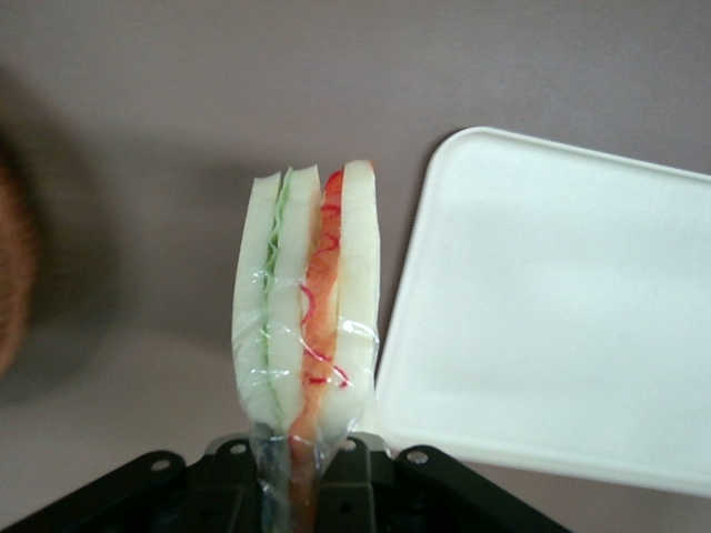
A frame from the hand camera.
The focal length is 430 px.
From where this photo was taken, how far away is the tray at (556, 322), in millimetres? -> 345 millimetres
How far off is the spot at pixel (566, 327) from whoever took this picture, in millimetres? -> 346 millimetres
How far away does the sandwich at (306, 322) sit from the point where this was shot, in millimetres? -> 122 millimetres
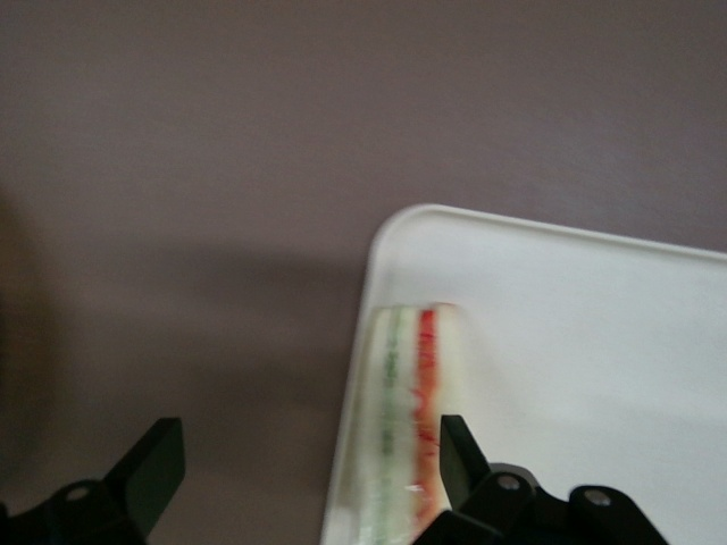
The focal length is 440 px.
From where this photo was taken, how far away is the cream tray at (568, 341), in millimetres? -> 262 millimetres
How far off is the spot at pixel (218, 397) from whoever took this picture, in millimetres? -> 300 millimetres
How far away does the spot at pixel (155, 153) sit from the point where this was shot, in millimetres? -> 288 millimetres
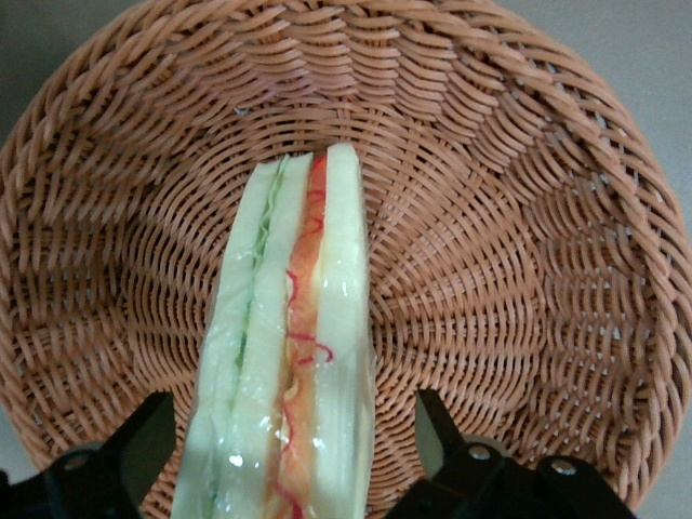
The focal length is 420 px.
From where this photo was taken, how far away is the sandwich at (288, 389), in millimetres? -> 120 millimetres
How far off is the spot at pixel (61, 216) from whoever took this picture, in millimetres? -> 184 millimetres
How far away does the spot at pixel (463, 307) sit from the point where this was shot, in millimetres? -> 198 millimetres
